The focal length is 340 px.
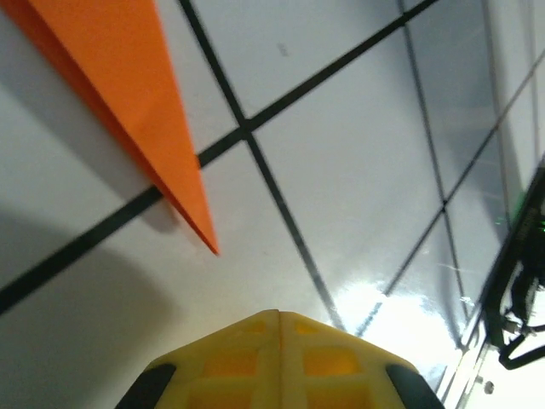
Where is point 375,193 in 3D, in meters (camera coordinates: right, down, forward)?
(0.044, -0.005, 0.142)

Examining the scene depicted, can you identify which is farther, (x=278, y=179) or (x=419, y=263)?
(x=419, y=263)

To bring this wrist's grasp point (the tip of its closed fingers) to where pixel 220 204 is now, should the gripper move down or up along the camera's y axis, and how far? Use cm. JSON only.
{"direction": "up", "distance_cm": 3.5}

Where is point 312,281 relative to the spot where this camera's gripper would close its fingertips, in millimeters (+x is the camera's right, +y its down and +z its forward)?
(14, -8, 26)

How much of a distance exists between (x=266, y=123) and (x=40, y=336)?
0.07 metres

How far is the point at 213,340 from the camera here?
0.07 metres

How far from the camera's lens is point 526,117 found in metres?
0.29

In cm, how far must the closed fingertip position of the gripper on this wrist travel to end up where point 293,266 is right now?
2.4

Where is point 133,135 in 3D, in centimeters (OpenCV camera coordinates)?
(-3.0, -1.5, 7.3)

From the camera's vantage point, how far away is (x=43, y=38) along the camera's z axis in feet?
0.20

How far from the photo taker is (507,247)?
278 mm

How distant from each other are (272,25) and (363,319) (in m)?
0.12

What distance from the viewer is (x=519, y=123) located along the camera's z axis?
275mm

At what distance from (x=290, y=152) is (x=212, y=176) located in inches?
1.17

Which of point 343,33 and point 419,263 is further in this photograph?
point 419,263

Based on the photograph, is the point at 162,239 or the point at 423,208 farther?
the point at 423,208

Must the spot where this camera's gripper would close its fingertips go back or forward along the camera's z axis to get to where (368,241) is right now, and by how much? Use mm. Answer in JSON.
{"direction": "forward", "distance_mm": 47}

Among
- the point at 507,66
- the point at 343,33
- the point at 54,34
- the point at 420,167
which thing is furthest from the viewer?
the point at 507,66

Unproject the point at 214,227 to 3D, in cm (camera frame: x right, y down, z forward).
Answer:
(-1.5, 0.6, 9.1)

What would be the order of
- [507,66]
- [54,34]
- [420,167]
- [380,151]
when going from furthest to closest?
[507,66]
[420,167]
[380,151]
[54,34]

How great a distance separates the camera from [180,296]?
0.09 meters

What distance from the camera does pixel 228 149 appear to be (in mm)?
92

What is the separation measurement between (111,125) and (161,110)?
0.01 metres

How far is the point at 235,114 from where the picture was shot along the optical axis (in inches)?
3.64

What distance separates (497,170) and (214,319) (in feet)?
0.81

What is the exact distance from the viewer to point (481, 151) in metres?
0.22

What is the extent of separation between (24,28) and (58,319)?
5.6cm
